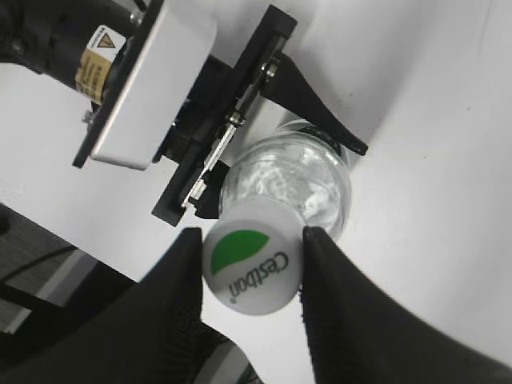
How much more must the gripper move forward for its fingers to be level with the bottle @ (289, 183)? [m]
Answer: 0.033 m
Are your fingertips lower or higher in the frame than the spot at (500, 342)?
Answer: Higher
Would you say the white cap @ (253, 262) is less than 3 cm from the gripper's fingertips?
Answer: Yes
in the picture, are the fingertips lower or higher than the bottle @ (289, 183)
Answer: Lower
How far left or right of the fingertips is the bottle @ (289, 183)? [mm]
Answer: 14 mm right
